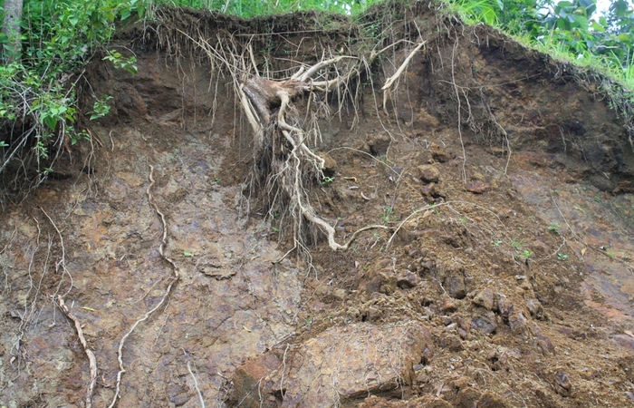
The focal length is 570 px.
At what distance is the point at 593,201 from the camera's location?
476 cm

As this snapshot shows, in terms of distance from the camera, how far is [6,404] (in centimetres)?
335

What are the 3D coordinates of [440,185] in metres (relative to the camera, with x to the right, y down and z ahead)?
(0.97, -0.15, 4.45)

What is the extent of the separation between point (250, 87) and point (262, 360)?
2.48m

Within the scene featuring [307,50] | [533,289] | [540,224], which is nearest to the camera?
[533,289]

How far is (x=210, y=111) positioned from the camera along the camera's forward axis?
512 cm

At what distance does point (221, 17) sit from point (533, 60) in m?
2.81

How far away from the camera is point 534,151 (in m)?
4.98

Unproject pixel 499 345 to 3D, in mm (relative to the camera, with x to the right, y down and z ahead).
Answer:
(988, 767, 3068)

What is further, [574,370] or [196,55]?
[196,55]

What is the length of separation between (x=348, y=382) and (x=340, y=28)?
11.3 ft

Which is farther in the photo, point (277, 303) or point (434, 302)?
point (277, 303)

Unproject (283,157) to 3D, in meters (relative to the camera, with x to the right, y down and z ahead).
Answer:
(-0.26, -0.37, 4.54)

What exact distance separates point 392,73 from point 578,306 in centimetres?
256

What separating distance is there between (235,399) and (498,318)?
1.59 m

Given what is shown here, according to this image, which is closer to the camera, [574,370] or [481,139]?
[574,370]

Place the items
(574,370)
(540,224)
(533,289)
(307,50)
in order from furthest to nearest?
(307,50) > (540,224) > (533,289) > (574,370)

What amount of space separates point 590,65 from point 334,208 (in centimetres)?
264

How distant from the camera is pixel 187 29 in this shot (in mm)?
5023

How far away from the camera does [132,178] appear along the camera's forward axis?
460 cm

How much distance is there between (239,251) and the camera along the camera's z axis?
432 cm

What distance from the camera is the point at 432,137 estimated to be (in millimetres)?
5023

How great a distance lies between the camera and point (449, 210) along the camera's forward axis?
160 inches
